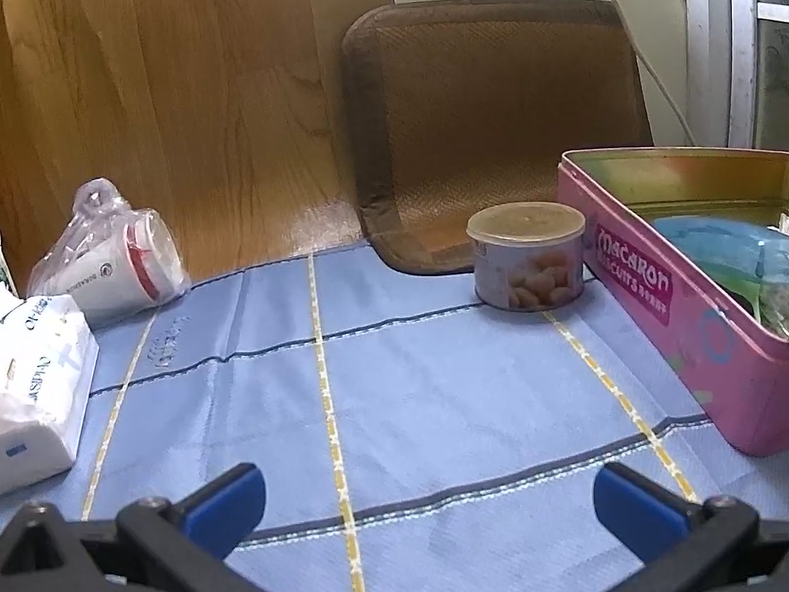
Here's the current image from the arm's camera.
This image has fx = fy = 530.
Is the tissue pack or the brown cushion the nearer one?
The tissue pack
gripper aperture needed for the lidded snack cup? [cm]
7.4 cm
